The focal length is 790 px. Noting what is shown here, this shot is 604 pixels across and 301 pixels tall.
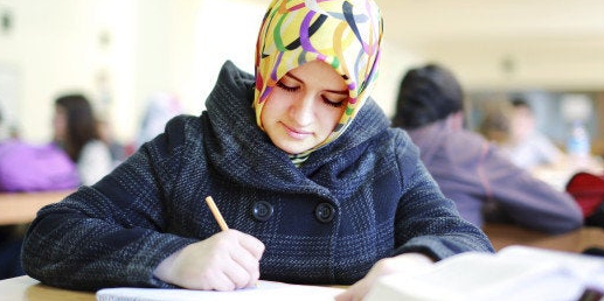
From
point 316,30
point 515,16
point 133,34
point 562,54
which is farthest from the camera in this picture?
point 562,54

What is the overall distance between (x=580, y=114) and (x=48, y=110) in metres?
10.00

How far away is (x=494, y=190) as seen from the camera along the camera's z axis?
2.40m

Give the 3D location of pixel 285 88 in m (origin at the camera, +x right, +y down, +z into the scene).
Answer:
(-0.02, -0.09, 1.14)

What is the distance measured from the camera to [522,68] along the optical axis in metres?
15.2

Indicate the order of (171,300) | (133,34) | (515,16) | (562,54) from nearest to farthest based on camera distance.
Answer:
(171,300)
(133,34)
(515,16)
(562,54)

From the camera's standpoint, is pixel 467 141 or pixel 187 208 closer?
pixel 187 208

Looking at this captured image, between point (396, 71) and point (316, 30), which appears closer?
point (316, 30)

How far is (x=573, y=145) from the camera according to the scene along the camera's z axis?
7.13 meters

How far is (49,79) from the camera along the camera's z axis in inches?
349

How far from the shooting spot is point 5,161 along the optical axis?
307 cm

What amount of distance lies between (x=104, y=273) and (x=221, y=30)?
28.1 feet

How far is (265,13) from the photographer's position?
47.8 inches

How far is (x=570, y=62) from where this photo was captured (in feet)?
49.0

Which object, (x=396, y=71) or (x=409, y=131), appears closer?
(x=409, y=131)

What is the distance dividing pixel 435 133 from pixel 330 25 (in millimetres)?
1458

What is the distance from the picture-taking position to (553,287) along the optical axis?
2.27 feet

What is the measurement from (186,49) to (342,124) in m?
6.89

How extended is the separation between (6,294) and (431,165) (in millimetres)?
1628

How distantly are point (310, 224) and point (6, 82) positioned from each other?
7.81 m

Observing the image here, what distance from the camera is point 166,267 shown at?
1.00 meters

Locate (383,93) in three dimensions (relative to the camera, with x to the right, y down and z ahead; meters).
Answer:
(1.49, -1.04, 14.46)

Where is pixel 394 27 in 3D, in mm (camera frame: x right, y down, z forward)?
(1422, -1899, 12188)
